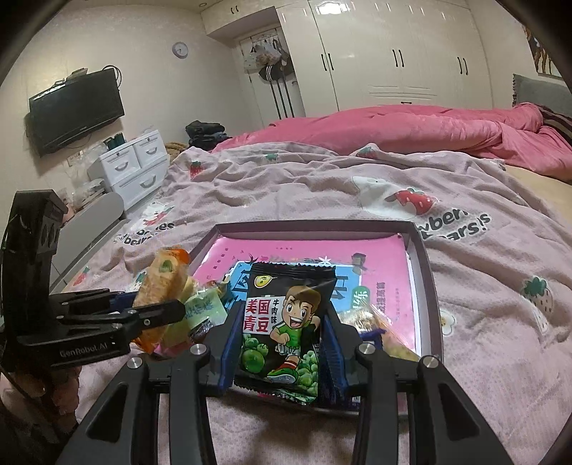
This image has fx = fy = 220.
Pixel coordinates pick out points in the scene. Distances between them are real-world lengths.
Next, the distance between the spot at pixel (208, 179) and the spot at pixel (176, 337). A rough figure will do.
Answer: ~21 in
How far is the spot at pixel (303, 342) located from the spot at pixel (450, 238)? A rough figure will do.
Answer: 10 in
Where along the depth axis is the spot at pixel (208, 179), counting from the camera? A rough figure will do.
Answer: The camera is 24 in from the spot at pixel (208, 179).
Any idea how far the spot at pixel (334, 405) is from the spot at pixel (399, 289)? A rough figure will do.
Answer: I'd say 6 in.
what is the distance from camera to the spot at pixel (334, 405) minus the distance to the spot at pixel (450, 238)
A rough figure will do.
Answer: -5 in, approximately.
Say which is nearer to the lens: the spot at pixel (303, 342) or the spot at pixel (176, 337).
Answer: I'd say the spot at pixel (303, 342).
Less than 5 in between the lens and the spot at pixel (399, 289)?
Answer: No.
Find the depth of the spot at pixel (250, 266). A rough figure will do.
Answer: Estimated at 12 in.
